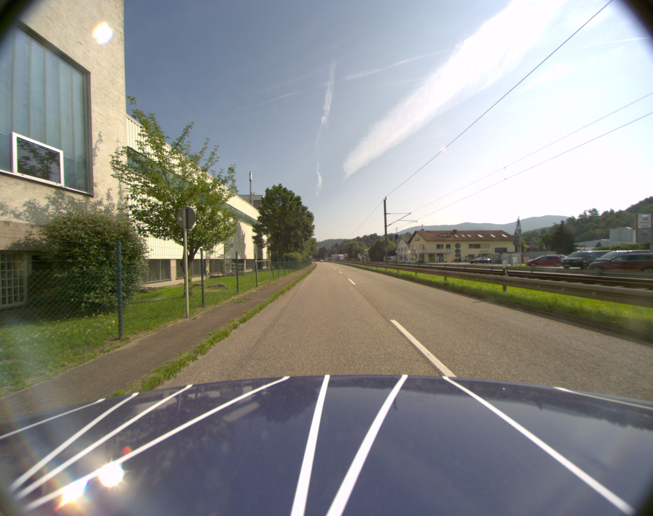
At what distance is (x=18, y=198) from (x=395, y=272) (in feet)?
72.4

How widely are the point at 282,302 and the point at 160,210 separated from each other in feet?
16.8

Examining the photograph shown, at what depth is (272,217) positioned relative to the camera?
2760 cm

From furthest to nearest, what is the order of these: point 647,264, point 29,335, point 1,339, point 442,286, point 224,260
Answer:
point 224,260 > point 647,264 > point 442,286 > point 29,335 > point 1,339

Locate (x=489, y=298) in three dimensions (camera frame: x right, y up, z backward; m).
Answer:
(5.48, -1.29, -7.75)

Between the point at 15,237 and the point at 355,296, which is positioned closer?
the point at 15,237

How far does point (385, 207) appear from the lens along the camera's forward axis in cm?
3131

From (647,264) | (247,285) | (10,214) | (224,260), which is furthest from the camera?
(224,260)

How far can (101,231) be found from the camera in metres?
5.89

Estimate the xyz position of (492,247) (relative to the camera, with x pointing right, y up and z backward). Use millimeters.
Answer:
(48041, 3947, -67060)

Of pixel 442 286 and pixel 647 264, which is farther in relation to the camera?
pixel 647 264

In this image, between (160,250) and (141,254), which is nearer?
(141,254)

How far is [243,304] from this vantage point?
8.50 metres

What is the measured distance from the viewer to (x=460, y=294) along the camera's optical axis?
9.24 meters

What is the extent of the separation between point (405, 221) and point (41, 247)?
31.5 m

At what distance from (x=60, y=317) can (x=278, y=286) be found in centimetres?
851

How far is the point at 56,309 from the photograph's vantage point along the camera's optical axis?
629cm

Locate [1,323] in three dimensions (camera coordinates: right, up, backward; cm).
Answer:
(-753, -145, -529)

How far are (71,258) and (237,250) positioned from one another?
80.2 ft

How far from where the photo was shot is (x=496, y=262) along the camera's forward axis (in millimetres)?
51096

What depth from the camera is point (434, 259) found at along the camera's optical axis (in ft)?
216

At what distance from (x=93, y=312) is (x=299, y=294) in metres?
7.15

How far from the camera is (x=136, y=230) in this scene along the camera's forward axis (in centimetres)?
712
